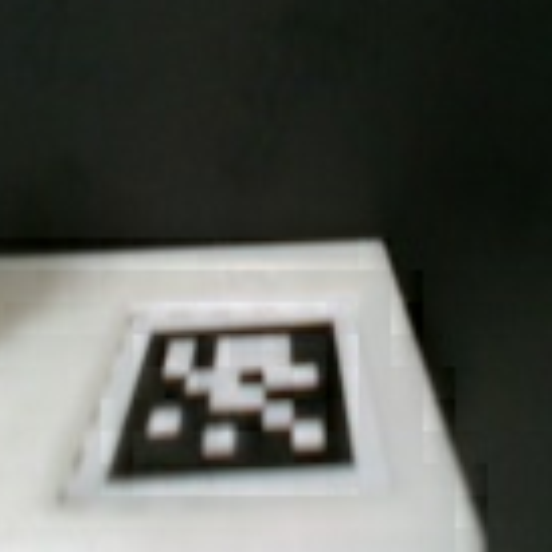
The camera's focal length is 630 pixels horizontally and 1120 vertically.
Depth to the point at <340, 86>, please. Answer: Around 8.3 centimeters
the depth at the point at <167, 147>? Answer: Around 8.5 centimeters
The point at <340, 227> — depth? Answer: Around 8.7 centimeters
Could you estimate how far the point at <6, 54> is from the camera? Answer: Around 8.4 centimeters
